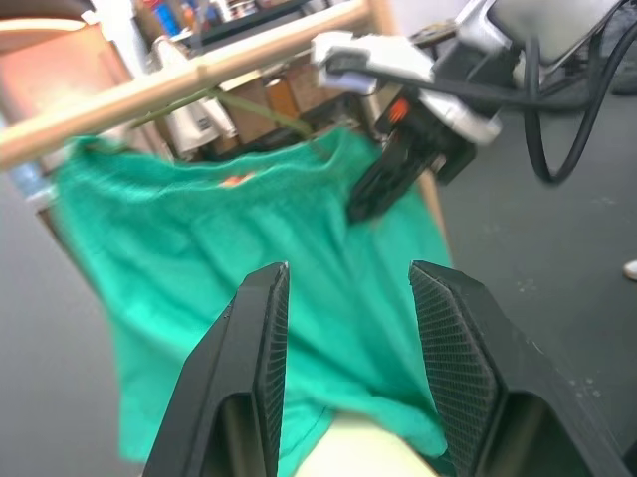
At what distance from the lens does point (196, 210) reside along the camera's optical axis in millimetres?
278

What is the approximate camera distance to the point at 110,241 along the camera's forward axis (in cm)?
26.7

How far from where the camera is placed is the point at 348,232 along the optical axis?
0.302 metres

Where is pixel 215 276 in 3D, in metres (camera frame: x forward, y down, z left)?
(0.296, 0.028, 0.079)

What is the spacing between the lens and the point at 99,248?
0.264 m

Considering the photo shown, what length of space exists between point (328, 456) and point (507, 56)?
1.028 feet

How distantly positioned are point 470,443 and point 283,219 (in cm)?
23.7

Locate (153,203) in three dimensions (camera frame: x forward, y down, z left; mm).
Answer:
(267, -25, 114)

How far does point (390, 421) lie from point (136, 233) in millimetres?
240

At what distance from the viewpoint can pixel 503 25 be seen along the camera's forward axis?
0.240 metres

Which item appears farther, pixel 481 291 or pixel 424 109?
pixel 424 109

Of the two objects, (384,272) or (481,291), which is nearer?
(481,291)

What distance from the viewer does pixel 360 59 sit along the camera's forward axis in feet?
0.813

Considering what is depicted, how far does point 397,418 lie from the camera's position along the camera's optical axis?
310mm

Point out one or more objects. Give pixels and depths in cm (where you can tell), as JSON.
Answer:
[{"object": "wooden rod", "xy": [199, 75], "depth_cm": 29.9}, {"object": "wire hanger", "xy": [271, 111]}]

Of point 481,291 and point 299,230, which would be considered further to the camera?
point 299,230

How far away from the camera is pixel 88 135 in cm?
28.0

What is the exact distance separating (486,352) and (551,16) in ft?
0.814
